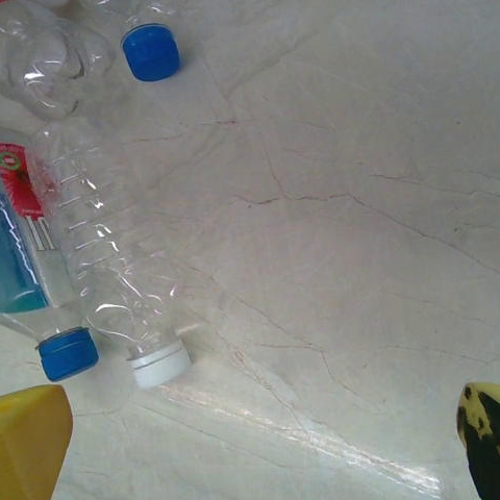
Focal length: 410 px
If a wiper moved rightward across the whole photo, which would it pass later, the blue-capped bottle near (30, 297) or the blue cap near (149, 46)? Answer: the blue cap
Someone directly in front of the camera, looking back at it, wants to face the blue-capped bottle near (30, 297). Should they turn left or right? Answer: right
Which side border of the image, left or right, has less space between it and the blue cap near (149, 46)? Answer: left
Turning the photo upside down by spinning it 180 degrees, on which side would the white cap near (155, 369) appear, left or right? Answer: right
